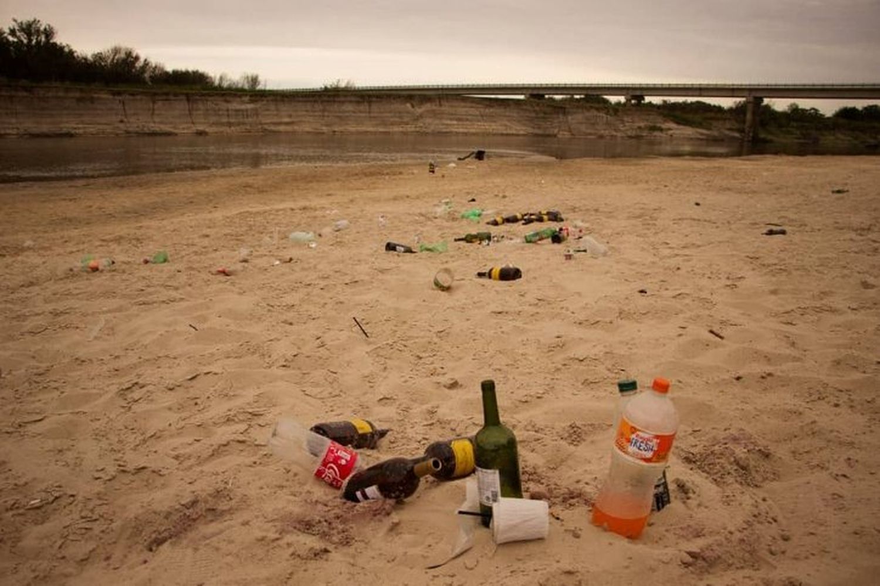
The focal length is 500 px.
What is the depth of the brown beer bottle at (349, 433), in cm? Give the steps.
Edges: (313, 425), (378, 442)
Real size ≈ 33.4 cm
Size in pixels = √((378 − 313)² + (442 − 425)²) = 67 px
Depth = focal length × real size ÷ size in pixels = 500 × 33.4 ÷ 67 = 249.3 cm
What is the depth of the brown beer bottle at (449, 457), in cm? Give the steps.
Edges: (424, 454), (474, 454)
Real size ≈ 22.5 cm
Size in pixels = 474 − 424 = 50 px
Depth = focal length × real size ÷ size in pixels = 500 × 22.5 ÷ 50 = 225.0 cm
